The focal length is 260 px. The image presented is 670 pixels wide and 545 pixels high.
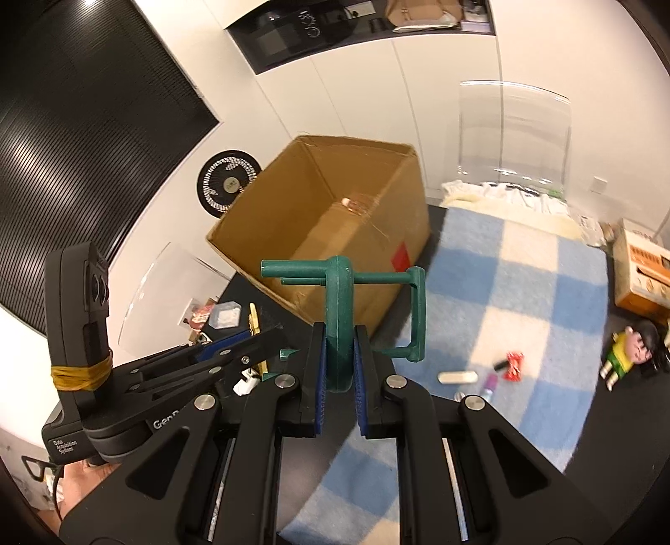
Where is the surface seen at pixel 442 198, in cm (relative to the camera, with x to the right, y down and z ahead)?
(63.0, -39.4, 140.3)

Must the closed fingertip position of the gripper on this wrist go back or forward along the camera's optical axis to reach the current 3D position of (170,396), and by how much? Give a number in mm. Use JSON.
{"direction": "back", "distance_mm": 47}

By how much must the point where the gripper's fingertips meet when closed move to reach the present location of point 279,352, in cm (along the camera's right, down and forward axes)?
(-4.0, 2.4, 3.9)

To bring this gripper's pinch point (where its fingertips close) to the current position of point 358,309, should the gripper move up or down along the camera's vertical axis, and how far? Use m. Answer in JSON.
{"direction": "down", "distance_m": 0.026}

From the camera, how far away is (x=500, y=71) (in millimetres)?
609

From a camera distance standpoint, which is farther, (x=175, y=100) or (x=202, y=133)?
(x=202, y=133)

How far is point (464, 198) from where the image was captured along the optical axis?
2.671ft

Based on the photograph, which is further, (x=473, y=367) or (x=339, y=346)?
(x=473, y=367)

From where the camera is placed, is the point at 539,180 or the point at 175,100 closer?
the point at 539,180

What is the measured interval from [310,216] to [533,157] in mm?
998

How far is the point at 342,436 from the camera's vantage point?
362 mm

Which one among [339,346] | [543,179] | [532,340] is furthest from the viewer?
[543,179]

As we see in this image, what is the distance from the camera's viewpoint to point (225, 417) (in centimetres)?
6.2

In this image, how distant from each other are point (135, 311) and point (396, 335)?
1.135 meters

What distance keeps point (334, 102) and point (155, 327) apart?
1441 millimetres

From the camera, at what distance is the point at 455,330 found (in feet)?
1.265

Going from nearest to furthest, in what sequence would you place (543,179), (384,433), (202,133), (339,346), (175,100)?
(384,433)
(339,346)
(543,179)
(175,100)
(202,133)

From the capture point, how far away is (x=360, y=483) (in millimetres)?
304

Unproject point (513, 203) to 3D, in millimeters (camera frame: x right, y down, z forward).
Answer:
(637, -221, 747)

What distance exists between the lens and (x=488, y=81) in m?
0.579

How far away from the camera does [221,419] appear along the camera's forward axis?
6.1 cm

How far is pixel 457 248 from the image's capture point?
458mm

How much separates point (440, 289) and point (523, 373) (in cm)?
21.3

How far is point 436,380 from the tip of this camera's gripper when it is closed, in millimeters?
312

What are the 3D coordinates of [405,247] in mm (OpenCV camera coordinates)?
(115, -28, 413)

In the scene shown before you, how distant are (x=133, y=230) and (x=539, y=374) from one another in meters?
1.434

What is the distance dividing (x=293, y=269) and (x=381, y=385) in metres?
0.081
